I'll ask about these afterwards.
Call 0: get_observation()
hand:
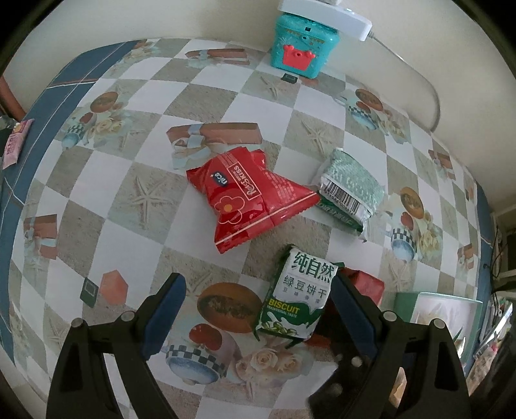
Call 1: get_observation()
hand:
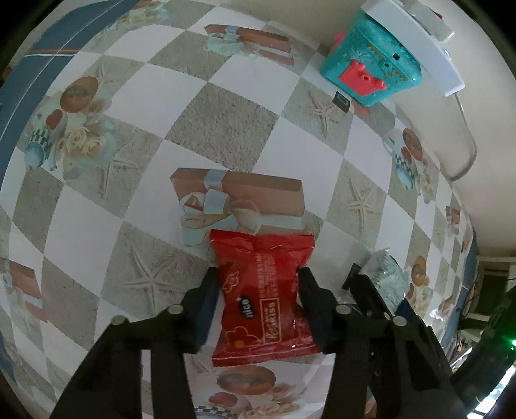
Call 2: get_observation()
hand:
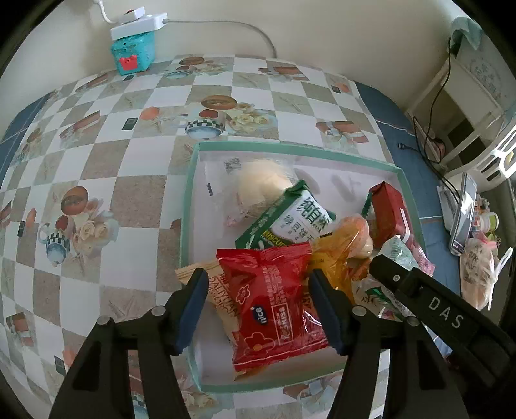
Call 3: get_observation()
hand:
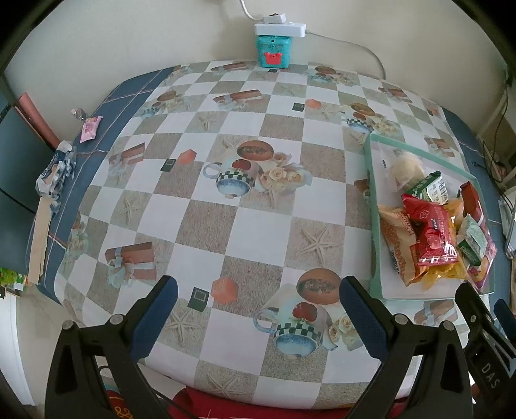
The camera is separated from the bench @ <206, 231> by 23 centimeters.
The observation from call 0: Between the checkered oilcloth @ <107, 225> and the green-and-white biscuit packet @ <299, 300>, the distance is 17 centimeters.
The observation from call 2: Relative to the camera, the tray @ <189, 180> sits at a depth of 17 centimeters.
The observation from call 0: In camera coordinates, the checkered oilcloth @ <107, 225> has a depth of 14 centimeters.
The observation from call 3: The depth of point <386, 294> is 19 centimeters.
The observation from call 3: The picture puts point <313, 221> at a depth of 23 centimeters.
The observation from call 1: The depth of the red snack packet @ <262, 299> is 10 centimeters.
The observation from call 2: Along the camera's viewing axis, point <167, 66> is 28 centimeters out.
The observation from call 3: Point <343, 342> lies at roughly 17 centimeters from the camera.
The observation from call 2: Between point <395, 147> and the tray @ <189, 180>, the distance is 38 centimeters.
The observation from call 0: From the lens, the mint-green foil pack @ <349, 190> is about 15 centimeters away.
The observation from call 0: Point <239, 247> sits 16 centimeters from the camera.
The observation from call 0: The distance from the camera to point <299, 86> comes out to 21 centimeters.
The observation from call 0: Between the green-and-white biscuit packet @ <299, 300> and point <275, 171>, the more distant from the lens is point <275, 171>.
